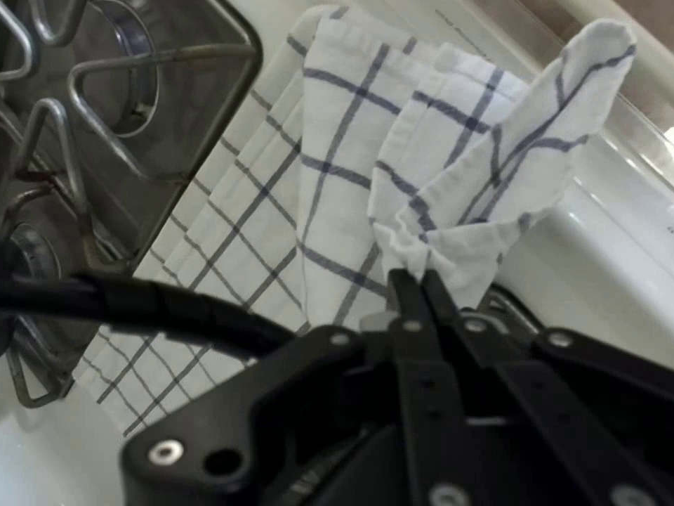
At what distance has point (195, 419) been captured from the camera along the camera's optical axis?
93mm

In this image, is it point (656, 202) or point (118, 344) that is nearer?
point (656, 202)

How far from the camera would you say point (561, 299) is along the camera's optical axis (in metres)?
0.252

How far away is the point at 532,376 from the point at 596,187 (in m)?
0.196

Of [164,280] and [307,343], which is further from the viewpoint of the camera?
[164,280]

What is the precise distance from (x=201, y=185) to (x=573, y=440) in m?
0.294

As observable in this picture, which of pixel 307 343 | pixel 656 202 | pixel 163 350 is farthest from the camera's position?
pixel 163 350

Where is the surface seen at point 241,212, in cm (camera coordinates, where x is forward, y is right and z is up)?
(33.0, -6.2, 2.6)

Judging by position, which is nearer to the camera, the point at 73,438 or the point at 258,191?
the point at 258,191

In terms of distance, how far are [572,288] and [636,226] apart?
53mm

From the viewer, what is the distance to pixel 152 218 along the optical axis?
0.376 m

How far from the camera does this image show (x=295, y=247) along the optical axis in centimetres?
31.8

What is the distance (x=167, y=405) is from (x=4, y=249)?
19.0 centimetres

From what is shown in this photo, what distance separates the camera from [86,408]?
0.502 meters

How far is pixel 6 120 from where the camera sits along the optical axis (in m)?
0.420

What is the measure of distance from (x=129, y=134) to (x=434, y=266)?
0.272 metres

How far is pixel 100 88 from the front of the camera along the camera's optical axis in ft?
1.173

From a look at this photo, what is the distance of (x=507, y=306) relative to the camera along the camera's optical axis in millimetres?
266

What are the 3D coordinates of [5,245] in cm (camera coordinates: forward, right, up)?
(43.0, -28.2, 0.6)

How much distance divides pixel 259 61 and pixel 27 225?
297 millimetres

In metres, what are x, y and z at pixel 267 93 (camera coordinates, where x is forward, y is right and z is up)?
(0.295, -0.040, 0.091)

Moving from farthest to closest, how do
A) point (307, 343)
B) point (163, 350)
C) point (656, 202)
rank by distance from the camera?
point (163, 350)
point (656, 202)
point (307, 343)

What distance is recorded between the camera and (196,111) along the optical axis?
32.5cm
